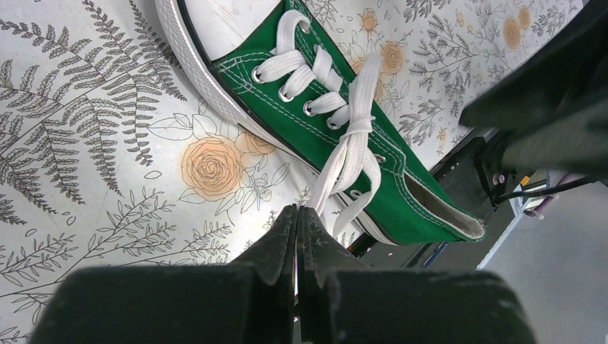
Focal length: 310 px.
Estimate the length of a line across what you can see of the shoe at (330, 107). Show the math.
Real size ~ 8.2 cm
Opposite edges: (286, 150), (381, 59)
Size in pixels = sqrt((381 - 286)**2 + (150 - 59)**2) = 132 px
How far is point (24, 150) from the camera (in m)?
0.152
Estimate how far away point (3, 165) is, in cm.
14.8
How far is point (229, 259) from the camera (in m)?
0.205
